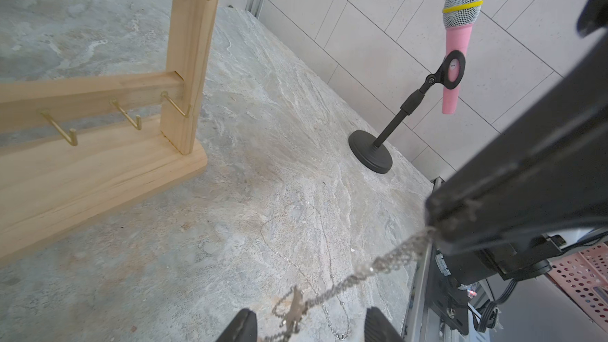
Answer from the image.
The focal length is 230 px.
Q1. How do I reposition the tool tip sideways and up or down so it's aimed at the brass hook at (43,112)?
a. right: 0.168 m and up: 0.061 m b. right: 0.168 m and down: 0.061 m c. left: 0.168 m and down: 0.061 m d. left: 0.168 m and up: 0.061 m
A1. d

